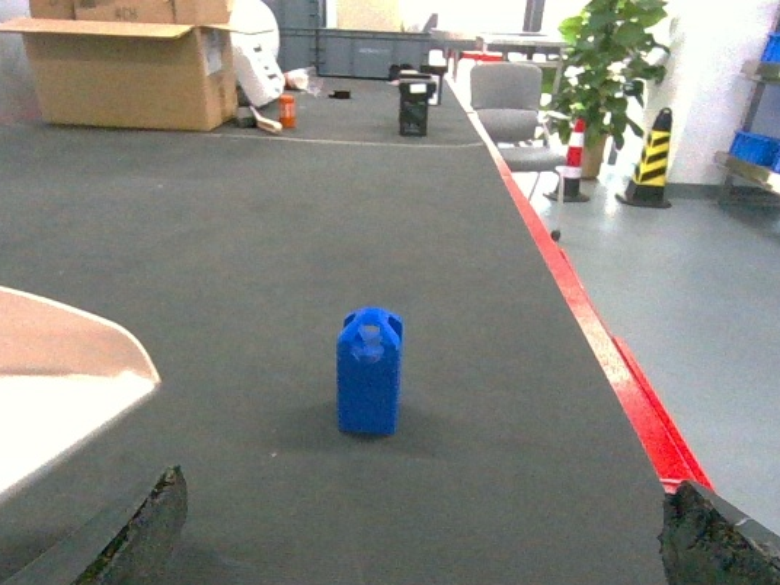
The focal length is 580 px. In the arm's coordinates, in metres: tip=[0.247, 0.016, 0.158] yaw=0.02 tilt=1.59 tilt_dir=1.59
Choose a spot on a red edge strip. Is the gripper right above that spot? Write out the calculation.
Red edge strip: at (670, 454)
Spot straight below the gripper: below the picture
Offset right in the picture: about 0.213 m
Offset up in the picture: about 0.279 m
Picture right, in the arm's axes = (cos(yaw), sin(yaw)) = (cos(0.02), sin(0.02)) = (1.000, 0.020)
Picture up, in the arm's axes = (-sin(yaw), cos(yaw)) = (-0.020, 1.000)
Move = offset right * picture right + offset up * picture up = 0.213 * (1.000, 0.020) + 0.279 * (-0.020, 1.000) = (0.207, 0.283) m
New position = tip + move = (0.247, 0.016) + (0.207, 0.283) = (0.454, 0.299) m
Distance to move = sqrt(0.207^2 + 0.283^2) = 0.351 m
Lined up (within 0.02 m)? 0.351 >= 0.02, so no
